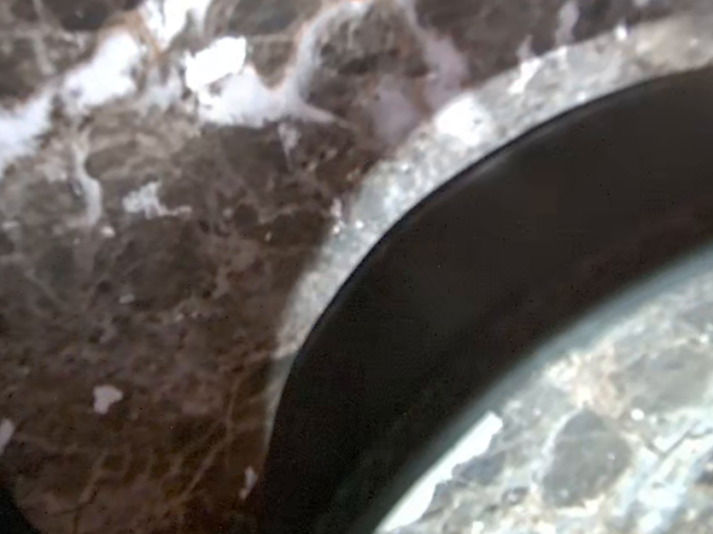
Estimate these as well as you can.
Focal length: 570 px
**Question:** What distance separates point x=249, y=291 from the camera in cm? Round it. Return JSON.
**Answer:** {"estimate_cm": 8}

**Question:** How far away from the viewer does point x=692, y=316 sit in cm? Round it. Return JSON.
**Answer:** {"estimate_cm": 11}

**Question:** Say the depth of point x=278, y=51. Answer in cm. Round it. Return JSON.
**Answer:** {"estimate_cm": 8}

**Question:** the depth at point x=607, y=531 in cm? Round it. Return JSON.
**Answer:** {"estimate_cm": 11}

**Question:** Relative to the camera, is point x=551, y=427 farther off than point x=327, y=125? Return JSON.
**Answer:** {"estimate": true}

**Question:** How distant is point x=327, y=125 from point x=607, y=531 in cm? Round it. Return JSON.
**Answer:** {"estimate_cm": 9}

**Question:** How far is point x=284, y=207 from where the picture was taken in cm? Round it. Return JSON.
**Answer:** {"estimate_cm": 8}

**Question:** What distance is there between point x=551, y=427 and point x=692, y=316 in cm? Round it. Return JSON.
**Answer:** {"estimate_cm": 3}

